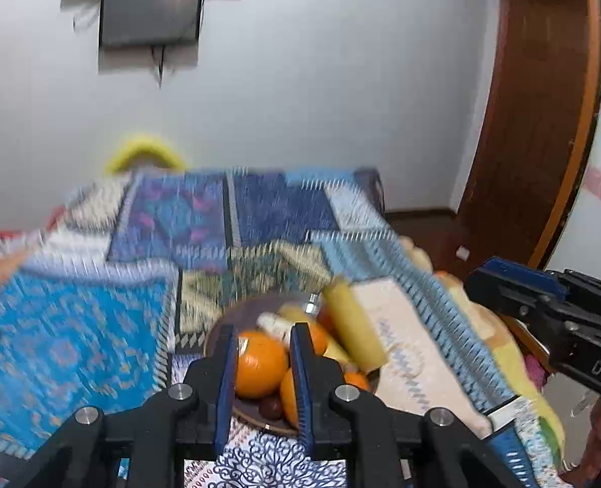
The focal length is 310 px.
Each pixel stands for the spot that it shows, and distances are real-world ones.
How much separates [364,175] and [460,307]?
45.98 inches

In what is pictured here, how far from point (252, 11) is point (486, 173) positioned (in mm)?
1771

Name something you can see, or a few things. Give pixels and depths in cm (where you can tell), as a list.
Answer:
- mounted screen (151, 13): 81.5 cm
- plate (227, 328)
- big orange (261, 368): 25.9 cm

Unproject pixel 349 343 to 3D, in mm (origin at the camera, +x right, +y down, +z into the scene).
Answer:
(51, 101, 306)

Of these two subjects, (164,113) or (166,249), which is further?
(164,113)

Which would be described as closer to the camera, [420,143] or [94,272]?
[94,272]

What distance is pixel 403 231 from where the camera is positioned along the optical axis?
196.0cm

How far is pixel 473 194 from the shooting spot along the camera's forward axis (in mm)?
2005

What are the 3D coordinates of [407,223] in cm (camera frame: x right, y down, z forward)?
(73.9, -14.6, 207.1)

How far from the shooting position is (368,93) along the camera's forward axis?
1.455 meters

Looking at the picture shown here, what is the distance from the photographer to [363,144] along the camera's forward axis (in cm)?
161.3

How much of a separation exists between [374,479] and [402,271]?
1.626ft

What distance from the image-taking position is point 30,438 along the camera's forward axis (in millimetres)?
164

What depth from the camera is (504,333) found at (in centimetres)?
43.5

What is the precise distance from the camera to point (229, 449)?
22.7cm

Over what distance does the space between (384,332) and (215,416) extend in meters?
0.353

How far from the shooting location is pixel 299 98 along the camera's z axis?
1335 mm

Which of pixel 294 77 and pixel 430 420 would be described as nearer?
pixel 430 420
